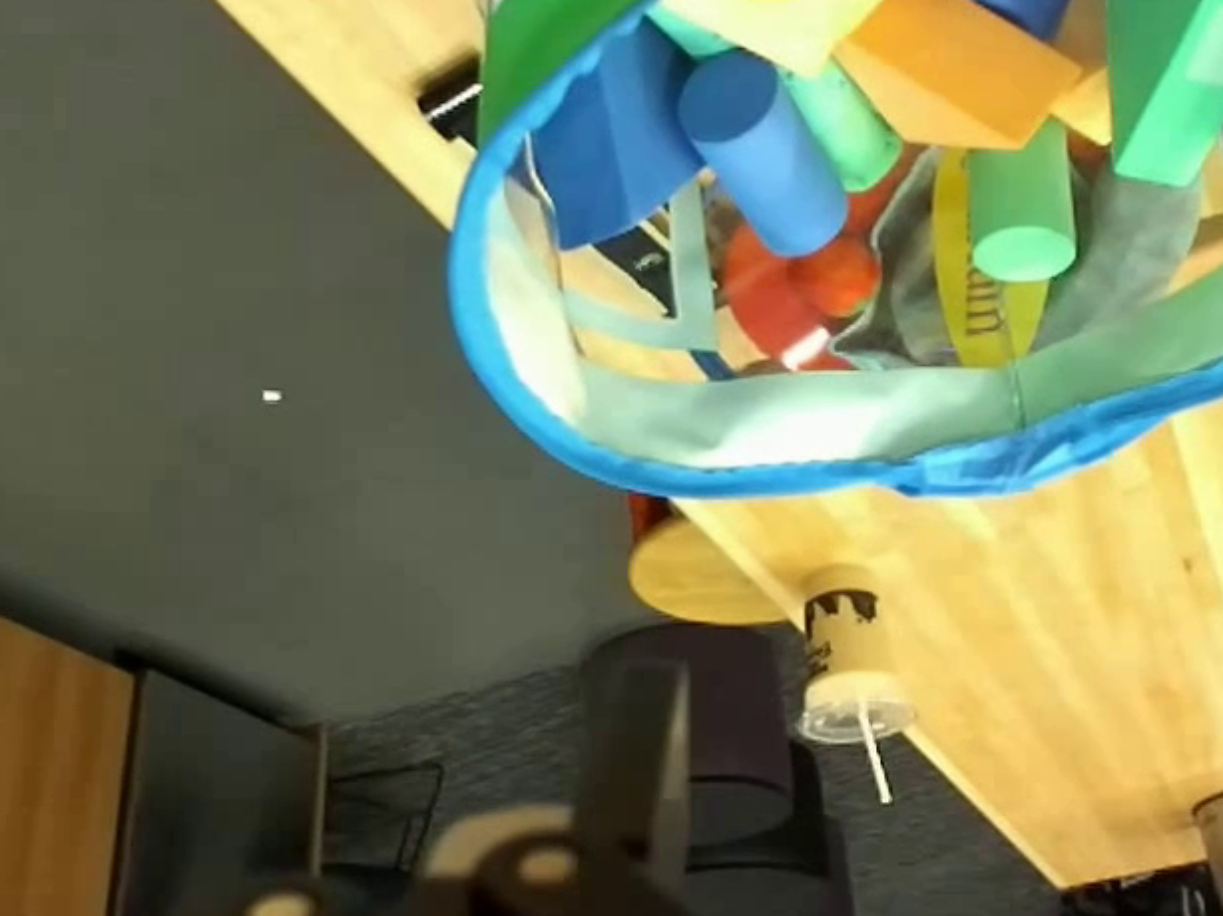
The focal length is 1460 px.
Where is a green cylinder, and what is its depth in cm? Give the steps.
Pixel: (1018, 178)
Edge pixels: (968, 207), (1073, 198)
Size in the image = √((1073 - 968)² + (207 - 198)²) = 105 px
Actual size ≈ 4.0 cm
Depth = focal length · actual size / size in the image = 1460 · 4.0 / 105 = 55.6 cm
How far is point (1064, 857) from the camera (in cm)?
221.2
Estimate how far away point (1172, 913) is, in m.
5.87
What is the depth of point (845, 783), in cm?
442.1
